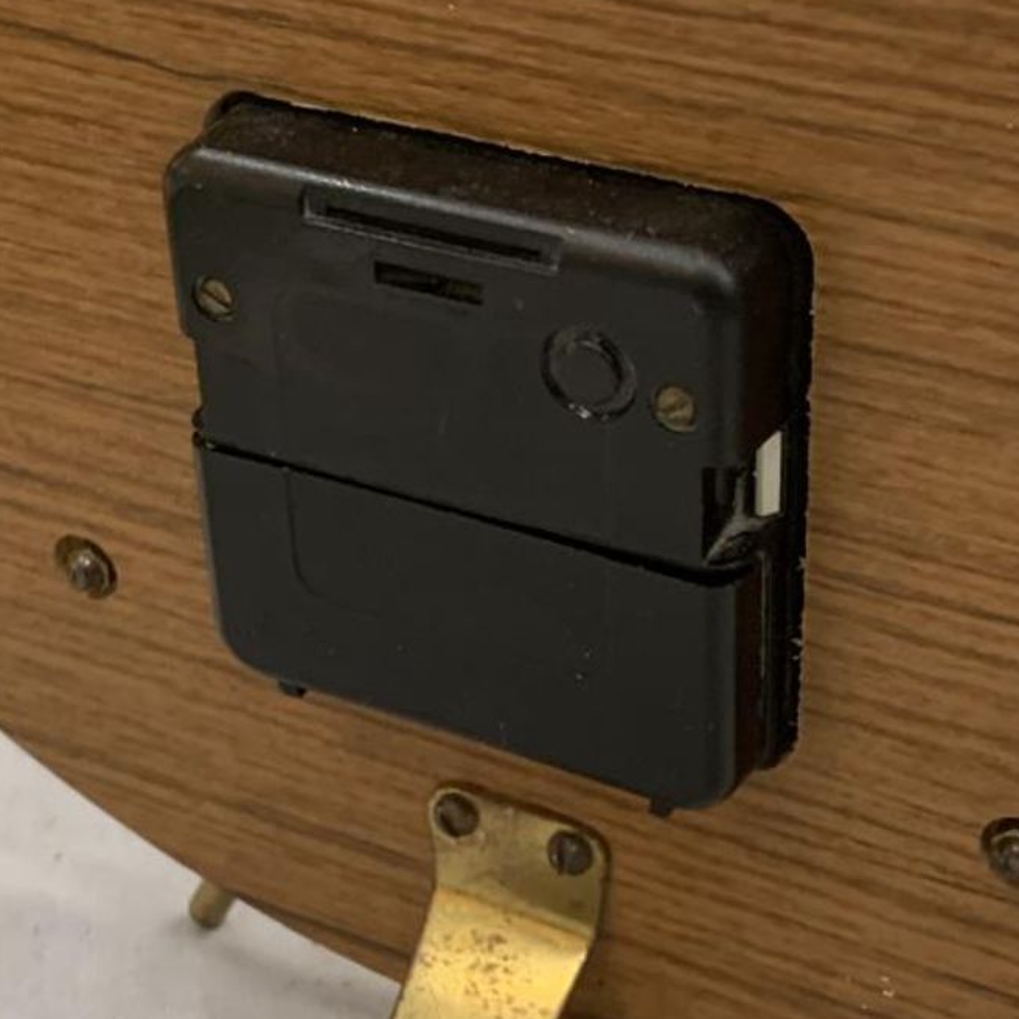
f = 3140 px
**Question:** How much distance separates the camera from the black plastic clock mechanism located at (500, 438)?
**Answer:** 11.0 in

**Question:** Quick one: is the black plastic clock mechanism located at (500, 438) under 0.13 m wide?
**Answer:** Yes

